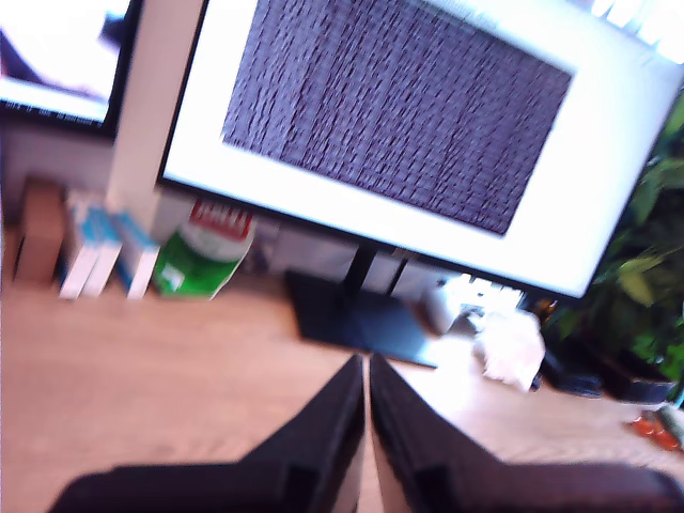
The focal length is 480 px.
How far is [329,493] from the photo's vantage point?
80 millimetres

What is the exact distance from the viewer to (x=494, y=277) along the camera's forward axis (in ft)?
2.00

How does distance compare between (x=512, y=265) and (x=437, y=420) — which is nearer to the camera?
(x=437, y=420)

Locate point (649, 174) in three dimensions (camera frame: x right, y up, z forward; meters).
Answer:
(0.406, 0.127, 0.670)

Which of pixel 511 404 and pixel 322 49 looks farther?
pixel 511 404

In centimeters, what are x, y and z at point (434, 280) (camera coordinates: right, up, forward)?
(13.0, -2.3, 78.5)

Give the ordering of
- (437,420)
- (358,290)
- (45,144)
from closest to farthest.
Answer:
(437,420) < (45,144) < (358,290)

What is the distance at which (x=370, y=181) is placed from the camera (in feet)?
1.72

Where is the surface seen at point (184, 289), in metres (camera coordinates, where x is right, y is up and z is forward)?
(-0.184, -0.025, 0.525)

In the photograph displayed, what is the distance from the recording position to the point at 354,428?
0.341 feet

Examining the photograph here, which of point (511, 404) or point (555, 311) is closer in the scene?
point (511, 404)

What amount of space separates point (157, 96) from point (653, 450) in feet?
2.41

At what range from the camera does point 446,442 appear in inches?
3.32

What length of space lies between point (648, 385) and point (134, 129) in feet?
2.57

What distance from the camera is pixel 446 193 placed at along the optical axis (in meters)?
0.55

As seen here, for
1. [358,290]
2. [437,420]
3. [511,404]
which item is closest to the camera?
[437,420]

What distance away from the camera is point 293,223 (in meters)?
0.52

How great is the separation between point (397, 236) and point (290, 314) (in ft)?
0.52

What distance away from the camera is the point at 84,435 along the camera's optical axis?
31.8cm

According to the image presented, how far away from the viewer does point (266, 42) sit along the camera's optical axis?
0.46 metres

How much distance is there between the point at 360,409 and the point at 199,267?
1.601 feet

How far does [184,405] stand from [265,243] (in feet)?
1.02

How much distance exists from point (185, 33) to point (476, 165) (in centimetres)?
34.7
